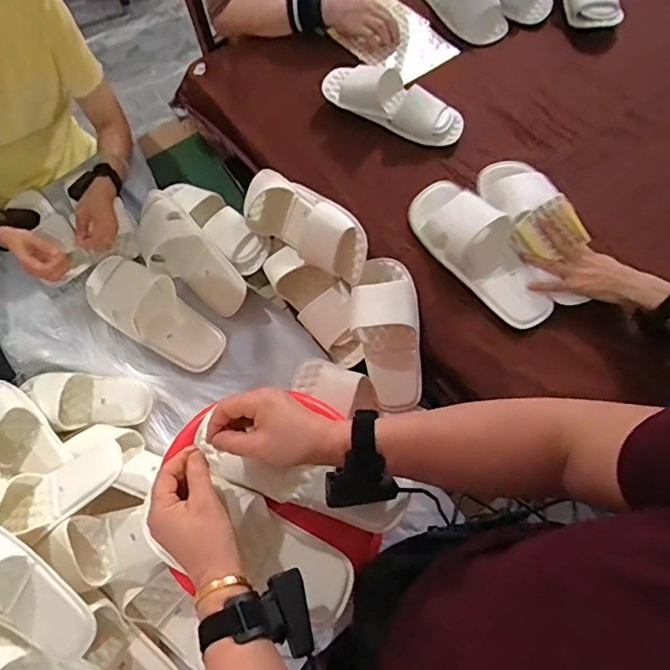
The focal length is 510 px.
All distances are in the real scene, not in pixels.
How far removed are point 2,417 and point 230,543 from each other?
520 mm

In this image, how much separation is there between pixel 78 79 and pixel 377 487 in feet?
3.029

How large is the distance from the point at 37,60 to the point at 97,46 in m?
1.468

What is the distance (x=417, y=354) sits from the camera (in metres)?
0.794

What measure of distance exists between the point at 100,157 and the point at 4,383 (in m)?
0.475

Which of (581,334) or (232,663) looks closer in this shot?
(232,663)

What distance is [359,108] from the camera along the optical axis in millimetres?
919

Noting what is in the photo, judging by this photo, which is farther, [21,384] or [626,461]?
[21,384]

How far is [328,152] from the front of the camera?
901 mm

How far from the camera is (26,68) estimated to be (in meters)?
0.888

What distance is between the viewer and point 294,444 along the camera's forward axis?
1.495ft

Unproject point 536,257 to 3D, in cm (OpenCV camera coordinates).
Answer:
(31.6, -12.0, 82.4)

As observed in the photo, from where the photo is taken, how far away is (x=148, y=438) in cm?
79.1

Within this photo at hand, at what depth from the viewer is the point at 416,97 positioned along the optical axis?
0.908m

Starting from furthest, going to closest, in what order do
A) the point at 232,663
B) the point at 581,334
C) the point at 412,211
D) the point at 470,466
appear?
1. the point at 412,211
2. the point at 581,334
3. the point at 470,466
4. the point at 232,663

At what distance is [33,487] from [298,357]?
0.438 meters

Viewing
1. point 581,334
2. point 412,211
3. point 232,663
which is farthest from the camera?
point 412,211

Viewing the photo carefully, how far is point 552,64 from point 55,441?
3.548 ft

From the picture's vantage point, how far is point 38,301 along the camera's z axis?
35.45 inches

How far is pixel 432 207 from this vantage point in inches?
33.63

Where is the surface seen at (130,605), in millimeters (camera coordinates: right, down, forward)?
(-289, 383, 686)

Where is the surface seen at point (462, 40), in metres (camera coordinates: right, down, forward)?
(0.245, -0.566, 1.036)

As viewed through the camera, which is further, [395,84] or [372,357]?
[395,84]
